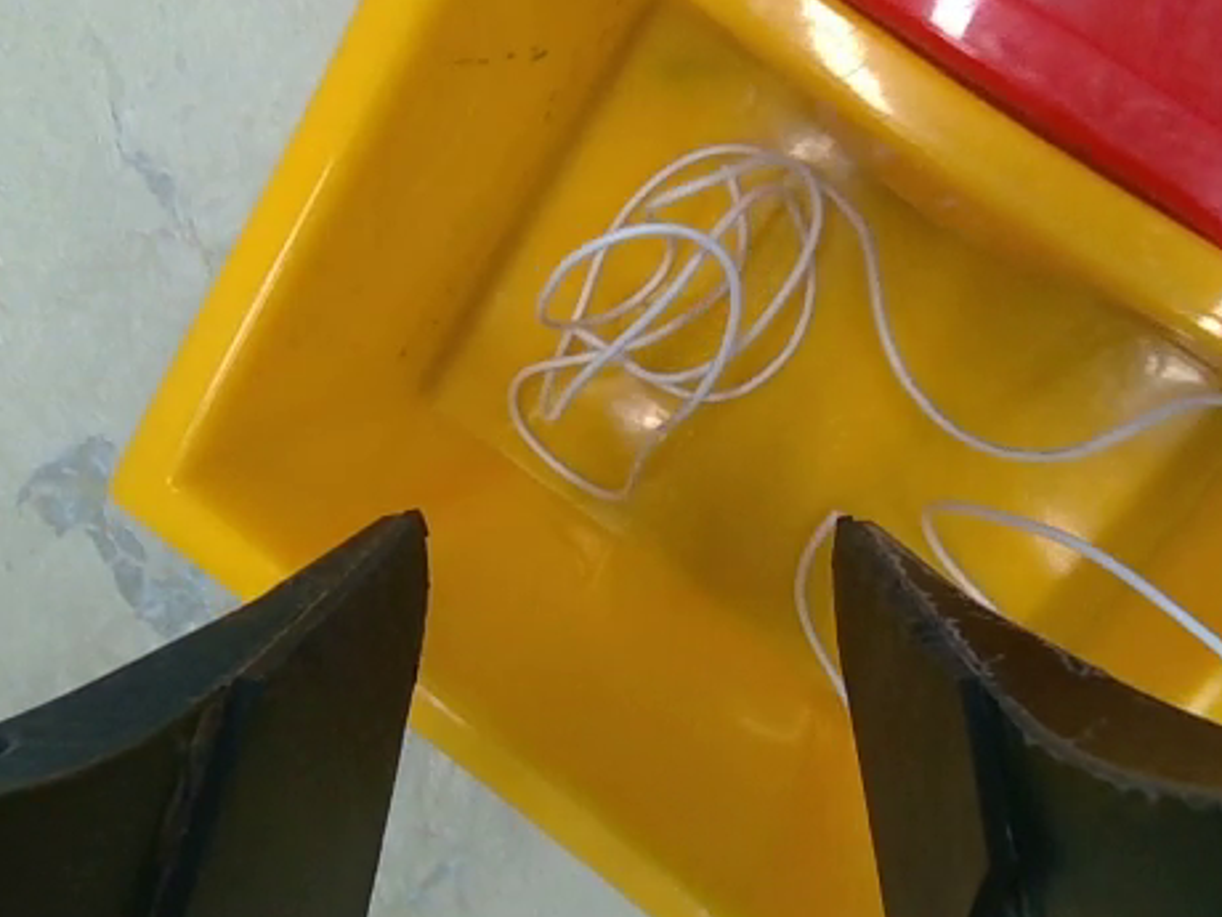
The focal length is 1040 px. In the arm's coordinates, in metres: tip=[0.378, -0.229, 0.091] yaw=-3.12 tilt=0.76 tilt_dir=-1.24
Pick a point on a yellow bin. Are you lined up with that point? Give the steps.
Yellow bin: pixel (349, 304)
Where the gripper would land if lowered vertically: (729, 442)
Offset right in the image ≈ -0.052 m
Offset up in the image ≈ 0.030 m
Image right, in the arm's axes = (cos(yaw), sin(yaw)) = (cos(-3.12), sin(-3.12)) = (-1.000, -0.022)
Image up, in the arm's axes = (-sin(yaw), cos(yaw)) = (0.022, -1.000)
Move = offset right · image right + offset up · image up = -0.052 · (-1.000, -0.022) + 0.030 · (0.022, -1.000) = (0.053, -0.029) m
New position = tip + move = (0.378, -0.229) + (0.053, -0.029) = (0.431, -0.258) m
Distance to move = √(0.053² + (-0.029)²) = 0.060 m
Lined up (within 0.02 m)? 0.060 ≥ 0.02, so no
